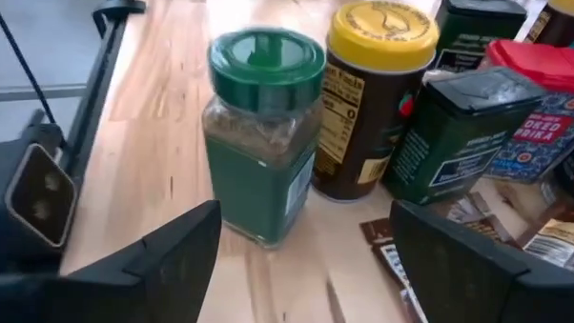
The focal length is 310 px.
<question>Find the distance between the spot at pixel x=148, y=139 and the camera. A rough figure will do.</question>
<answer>0.23 metres.</answer>
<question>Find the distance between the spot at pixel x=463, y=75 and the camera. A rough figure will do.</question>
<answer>0.16 metres.</answer>
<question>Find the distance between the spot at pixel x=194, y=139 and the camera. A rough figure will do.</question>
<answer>0.23 metres.</answer>
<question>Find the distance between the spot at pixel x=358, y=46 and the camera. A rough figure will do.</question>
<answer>0.13 metres.</answer>
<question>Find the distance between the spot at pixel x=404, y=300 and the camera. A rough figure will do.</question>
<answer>0.16 metres.</answer>
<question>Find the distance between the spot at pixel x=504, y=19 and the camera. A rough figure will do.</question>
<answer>0.23 metres.</answer>
